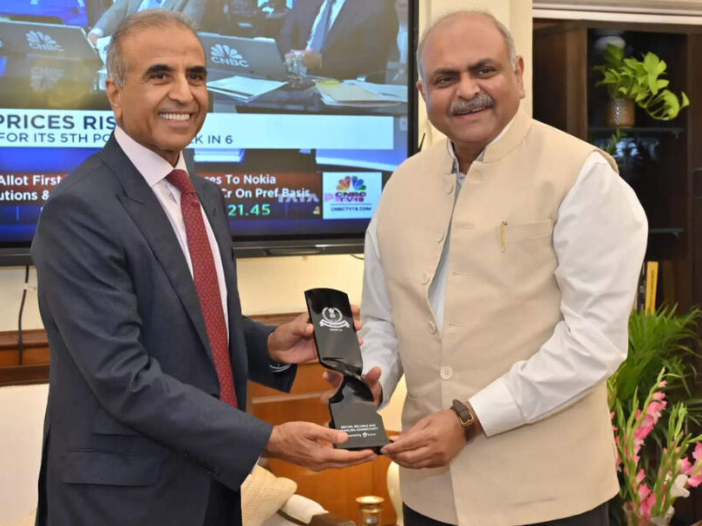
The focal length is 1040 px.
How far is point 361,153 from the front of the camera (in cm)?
347

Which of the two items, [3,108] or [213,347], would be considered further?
[3,108]

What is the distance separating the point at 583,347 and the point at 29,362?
1908 mm

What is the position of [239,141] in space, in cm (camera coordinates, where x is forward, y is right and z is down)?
(328, -35, -38)

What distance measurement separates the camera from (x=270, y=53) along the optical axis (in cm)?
330

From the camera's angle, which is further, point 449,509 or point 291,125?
point 291,125

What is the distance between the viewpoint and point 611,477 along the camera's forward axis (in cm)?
197

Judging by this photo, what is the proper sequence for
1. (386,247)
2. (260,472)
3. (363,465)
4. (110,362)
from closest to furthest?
(110,362)
(386,247)
(260,472)
(363,465)

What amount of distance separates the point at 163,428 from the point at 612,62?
3.18 m

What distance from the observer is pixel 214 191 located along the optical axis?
203 centimetres

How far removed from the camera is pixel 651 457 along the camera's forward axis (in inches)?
168

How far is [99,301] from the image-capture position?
1666 millimetres

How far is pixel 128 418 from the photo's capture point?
1.66m

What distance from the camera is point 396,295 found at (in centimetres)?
206

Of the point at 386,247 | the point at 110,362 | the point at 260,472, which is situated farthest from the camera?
the point at 260,472

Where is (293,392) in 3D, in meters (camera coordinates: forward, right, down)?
(3.47, -0.19, 0.43)

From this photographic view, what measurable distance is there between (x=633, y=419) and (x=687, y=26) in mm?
1949

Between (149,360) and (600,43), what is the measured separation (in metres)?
3.16

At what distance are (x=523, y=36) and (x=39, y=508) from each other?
9.16 feet

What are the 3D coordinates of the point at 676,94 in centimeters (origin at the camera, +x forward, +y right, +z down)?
(442, 137, -71)

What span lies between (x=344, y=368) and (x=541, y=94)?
261cm

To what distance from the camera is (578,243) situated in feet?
6.10

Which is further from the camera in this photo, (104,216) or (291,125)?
(291,125)
